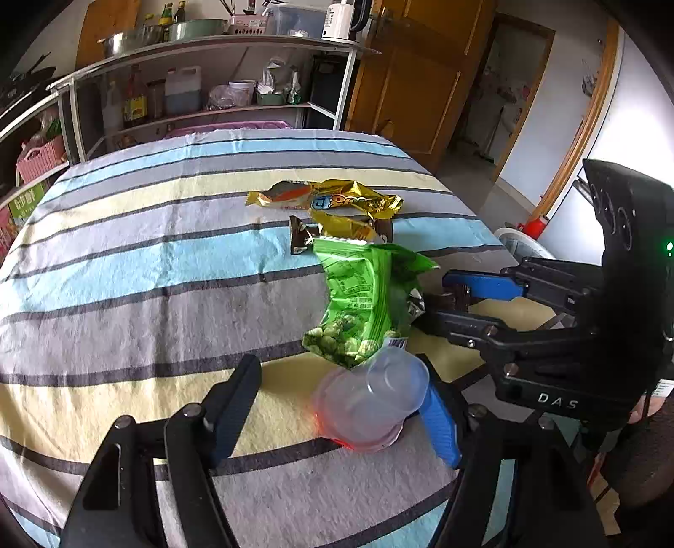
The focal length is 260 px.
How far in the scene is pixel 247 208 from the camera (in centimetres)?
20.2

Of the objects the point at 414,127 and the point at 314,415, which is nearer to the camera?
the point at 314,415

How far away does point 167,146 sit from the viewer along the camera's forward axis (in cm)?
26.8

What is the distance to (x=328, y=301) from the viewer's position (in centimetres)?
15.7

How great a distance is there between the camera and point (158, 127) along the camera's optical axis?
2.538 ft

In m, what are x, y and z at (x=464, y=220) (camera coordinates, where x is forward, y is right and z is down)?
(0.262, 0.149, -0.079)

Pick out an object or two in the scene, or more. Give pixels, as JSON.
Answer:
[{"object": "clear plastic cup", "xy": [371, 401]}]

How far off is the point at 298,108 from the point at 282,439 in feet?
4.508

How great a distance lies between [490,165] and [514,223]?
5.526 feet

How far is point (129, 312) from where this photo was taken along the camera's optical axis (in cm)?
12.2

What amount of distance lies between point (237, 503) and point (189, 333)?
9.1 centimetres

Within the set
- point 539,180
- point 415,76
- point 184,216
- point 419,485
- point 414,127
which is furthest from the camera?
point 539,180

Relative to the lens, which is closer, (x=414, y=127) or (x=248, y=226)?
(x=248, y=226)

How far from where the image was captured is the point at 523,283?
0.459 ft

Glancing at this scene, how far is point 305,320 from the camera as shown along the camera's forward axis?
14.5 centimetres

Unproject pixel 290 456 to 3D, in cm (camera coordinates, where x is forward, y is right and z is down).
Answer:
(9.7, -1.9, 7.4)

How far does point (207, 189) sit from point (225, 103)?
3.285 feet

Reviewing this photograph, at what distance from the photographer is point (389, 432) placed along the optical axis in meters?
0.110
